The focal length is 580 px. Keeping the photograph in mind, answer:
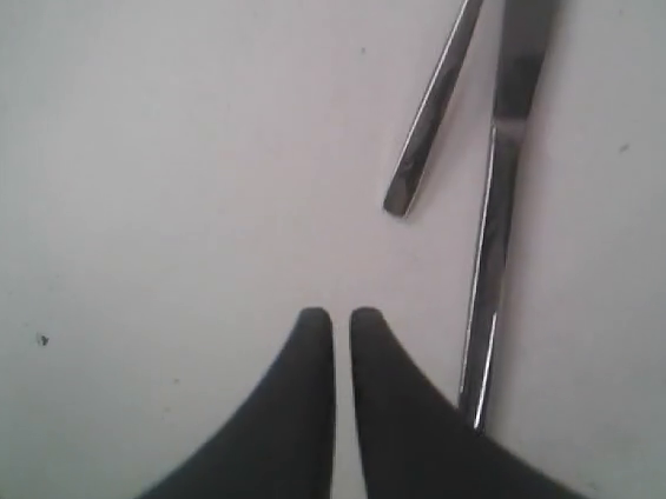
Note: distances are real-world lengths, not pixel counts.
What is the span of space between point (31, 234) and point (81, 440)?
0.09 metres

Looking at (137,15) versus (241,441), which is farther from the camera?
(137,15)

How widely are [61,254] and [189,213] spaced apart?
2.41 inches

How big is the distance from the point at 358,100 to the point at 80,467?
0.644 feet

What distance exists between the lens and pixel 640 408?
20.9cm

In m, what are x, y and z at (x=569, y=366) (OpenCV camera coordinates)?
(0.085, 0.042, 0.213)

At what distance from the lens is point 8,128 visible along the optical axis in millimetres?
249

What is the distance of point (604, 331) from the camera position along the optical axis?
0.686 feet

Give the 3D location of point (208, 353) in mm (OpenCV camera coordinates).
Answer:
(-51, 43, 240)

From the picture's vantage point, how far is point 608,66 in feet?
0.65

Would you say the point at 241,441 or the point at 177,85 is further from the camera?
the point at 177,85

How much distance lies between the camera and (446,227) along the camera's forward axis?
213 mm

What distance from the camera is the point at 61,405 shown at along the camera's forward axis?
256 millimetres

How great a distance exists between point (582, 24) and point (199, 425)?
210mm

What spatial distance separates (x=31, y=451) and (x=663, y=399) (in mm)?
257

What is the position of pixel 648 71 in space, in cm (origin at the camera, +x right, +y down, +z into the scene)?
(10.6, -6.0, 19.6)

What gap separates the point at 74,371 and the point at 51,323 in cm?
2.3

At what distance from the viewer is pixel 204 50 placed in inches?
8.90

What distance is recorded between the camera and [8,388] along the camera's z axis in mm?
261

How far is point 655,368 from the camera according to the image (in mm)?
207

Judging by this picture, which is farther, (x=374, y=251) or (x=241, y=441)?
(x=374, y=251)
